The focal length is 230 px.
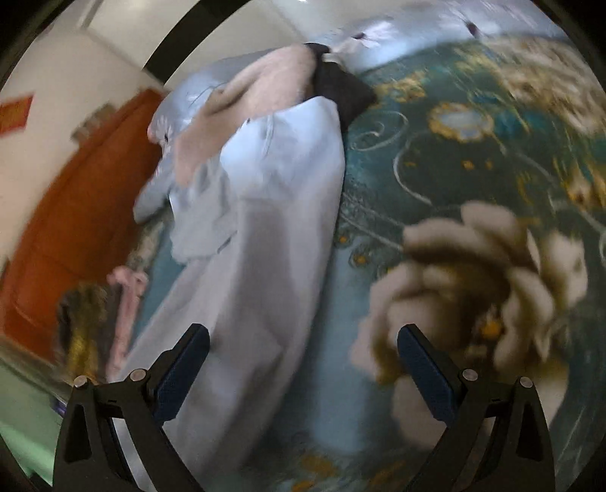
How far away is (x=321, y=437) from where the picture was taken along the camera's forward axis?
0.402ft

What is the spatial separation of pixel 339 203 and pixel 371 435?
195 mm

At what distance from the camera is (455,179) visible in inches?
5.91

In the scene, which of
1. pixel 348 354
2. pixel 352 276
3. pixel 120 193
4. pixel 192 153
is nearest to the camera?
pixel 348 354

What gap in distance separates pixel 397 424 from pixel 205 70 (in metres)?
1.235

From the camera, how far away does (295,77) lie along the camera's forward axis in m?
0.260

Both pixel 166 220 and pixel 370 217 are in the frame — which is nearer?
pixel 370 217

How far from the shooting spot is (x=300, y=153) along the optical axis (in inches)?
8.97

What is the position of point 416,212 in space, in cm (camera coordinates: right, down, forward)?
(8.9, -3.6, 16.3)

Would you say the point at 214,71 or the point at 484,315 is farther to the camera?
the point at 214,71

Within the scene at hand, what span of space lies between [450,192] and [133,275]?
2.150 ft

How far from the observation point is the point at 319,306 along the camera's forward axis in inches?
6.97

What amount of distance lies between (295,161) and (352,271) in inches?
5.07

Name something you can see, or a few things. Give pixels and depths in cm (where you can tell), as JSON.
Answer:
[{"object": "pale blue garment", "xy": [265, 265]}, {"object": "flowered bedspread", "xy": [474, 170], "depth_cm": 14.0}]

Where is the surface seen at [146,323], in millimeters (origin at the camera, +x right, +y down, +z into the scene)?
(-344, 141, 417)

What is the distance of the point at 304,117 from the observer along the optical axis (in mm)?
236

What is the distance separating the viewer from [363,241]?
0.182 meters

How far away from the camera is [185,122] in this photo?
2.551 feet
